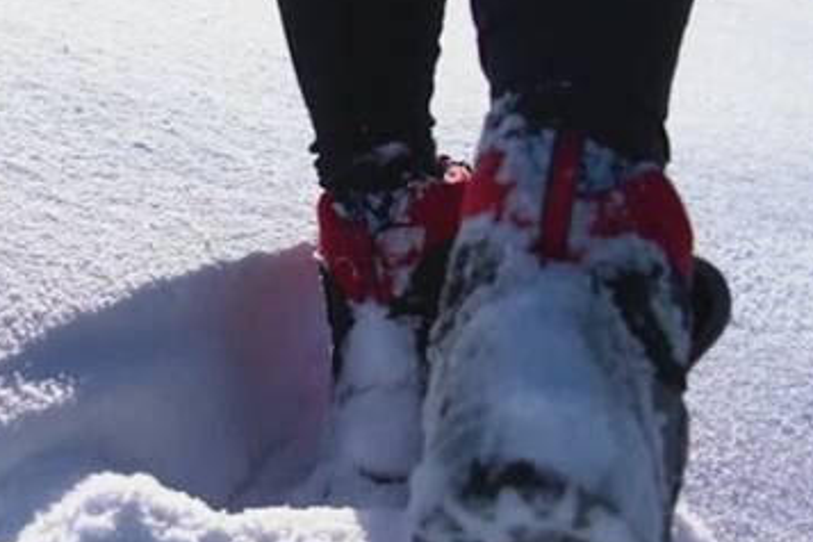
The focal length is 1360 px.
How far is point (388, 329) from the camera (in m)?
0.81
